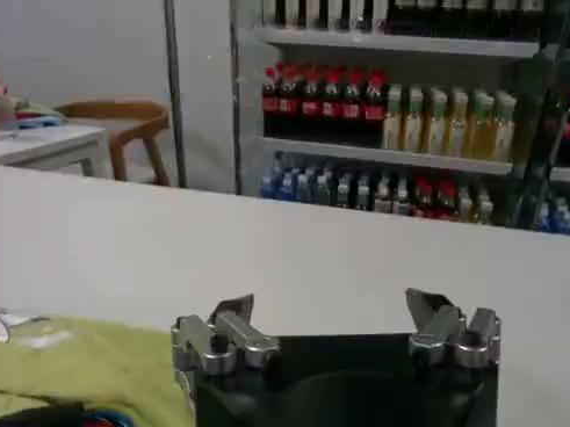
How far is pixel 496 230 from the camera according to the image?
1.881 ft

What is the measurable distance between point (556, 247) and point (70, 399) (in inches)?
23.91

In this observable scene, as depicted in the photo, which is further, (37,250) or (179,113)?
(179,113)

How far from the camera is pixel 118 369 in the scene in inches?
12.80

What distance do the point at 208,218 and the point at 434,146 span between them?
0.922m

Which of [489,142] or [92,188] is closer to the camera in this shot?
[92,188]

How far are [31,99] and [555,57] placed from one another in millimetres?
2637

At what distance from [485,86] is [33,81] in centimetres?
242.1

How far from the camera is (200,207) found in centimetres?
64.7

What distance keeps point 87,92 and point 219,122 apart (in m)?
0.811

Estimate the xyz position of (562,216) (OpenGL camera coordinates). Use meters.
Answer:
(0.933, -0.009, -1.198)

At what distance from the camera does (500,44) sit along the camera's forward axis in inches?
42.72

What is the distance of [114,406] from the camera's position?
0.294 metres

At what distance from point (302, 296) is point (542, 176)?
1025 mm

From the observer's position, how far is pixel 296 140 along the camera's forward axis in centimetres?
135.4

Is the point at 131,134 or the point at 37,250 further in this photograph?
the point at 131,134

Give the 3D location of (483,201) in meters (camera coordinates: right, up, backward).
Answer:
(0.694, 0.043, -1.279)

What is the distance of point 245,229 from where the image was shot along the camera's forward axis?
0.569m

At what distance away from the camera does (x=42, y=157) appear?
102.5 cm

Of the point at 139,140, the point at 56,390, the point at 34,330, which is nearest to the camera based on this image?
the point at 56,390

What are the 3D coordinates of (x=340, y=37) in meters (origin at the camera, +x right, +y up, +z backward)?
(0.179, 0.559, -1.219)

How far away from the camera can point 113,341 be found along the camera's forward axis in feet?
1.169

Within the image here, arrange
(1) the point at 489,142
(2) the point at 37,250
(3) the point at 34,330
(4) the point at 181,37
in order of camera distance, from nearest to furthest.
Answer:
(3) the point at 34,330
(2) the point at 37,250
(1) the point at 489,142
(4) the point at 181,37
